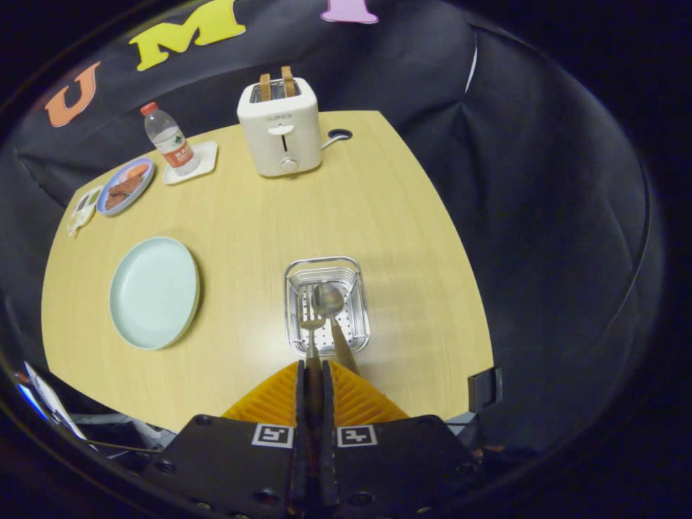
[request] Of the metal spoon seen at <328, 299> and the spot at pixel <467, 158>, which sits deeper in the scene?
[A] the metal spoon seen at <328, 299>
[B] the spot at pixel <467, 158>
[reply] [B] the spot at pixel <467, 158>
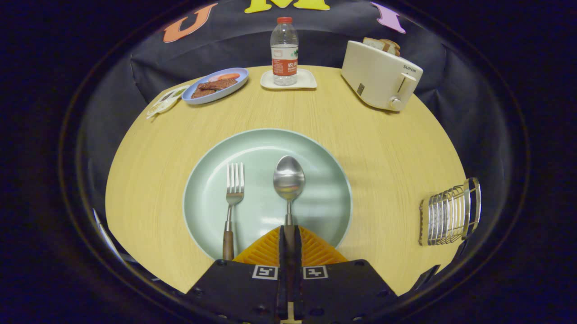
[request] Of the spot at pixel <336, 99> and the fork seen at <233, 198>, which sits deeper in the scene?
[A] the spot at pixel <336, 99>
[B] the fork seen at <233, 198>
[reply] [A] the spot at pixel <336, 99>
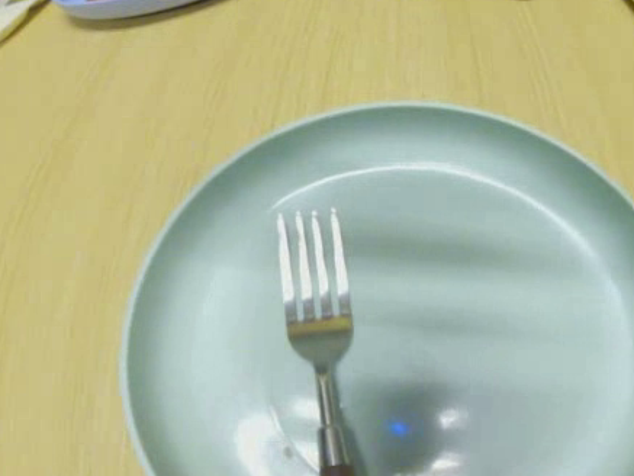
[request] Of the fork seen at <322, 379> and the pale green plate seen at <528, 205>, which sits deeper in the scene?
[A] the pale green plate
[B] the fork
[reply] [A] the pale green plate
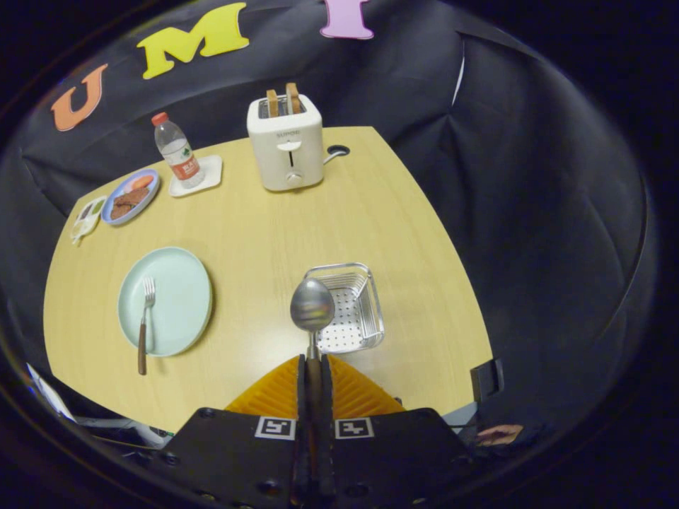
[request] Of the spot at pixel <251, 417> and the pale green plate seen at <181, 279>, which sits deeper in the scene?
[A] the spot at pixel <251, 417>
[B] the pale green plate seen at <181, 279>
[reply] [B] the pale green plate seen at <181, 279>
